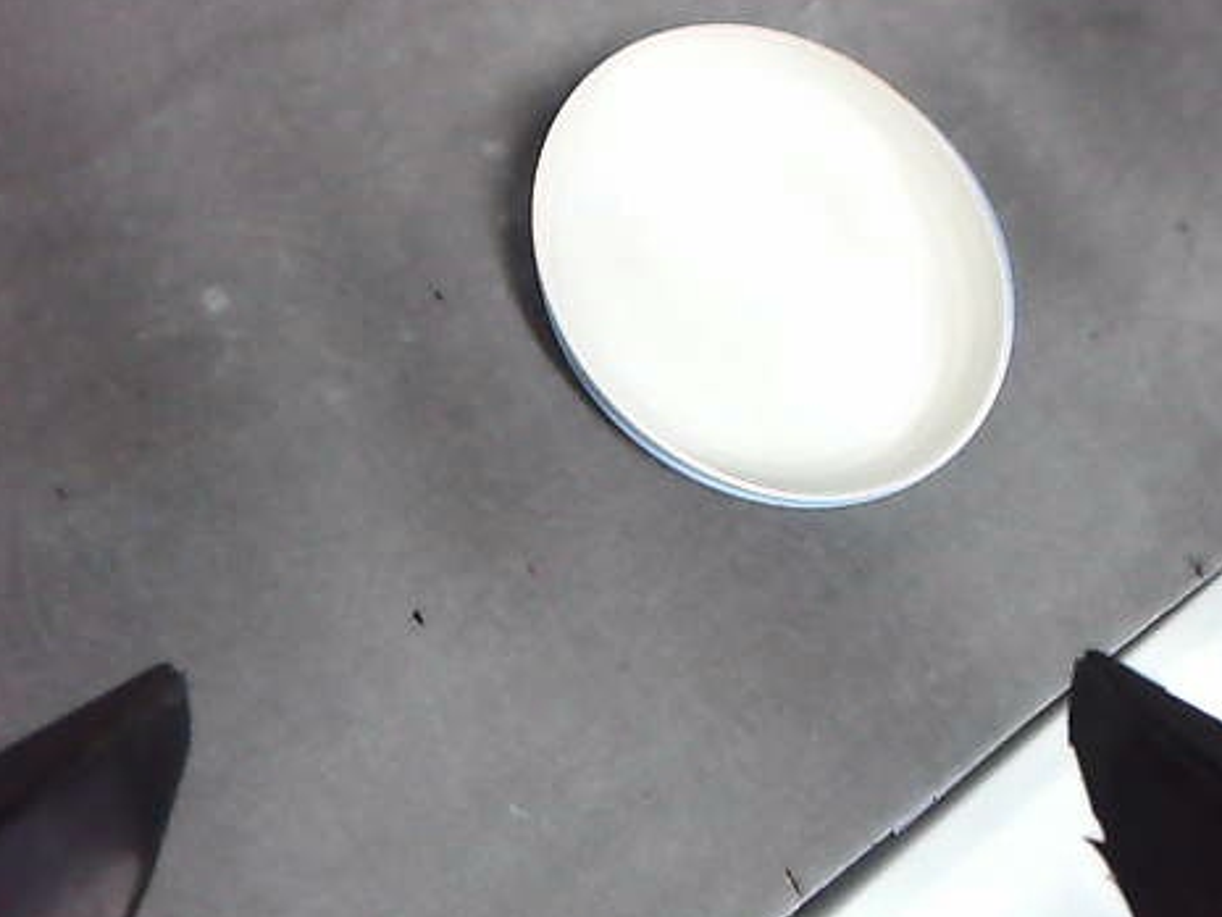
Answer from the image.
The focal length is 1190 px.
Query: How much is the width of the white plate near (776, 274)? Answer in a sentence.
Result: It's about 8.1 inches across.
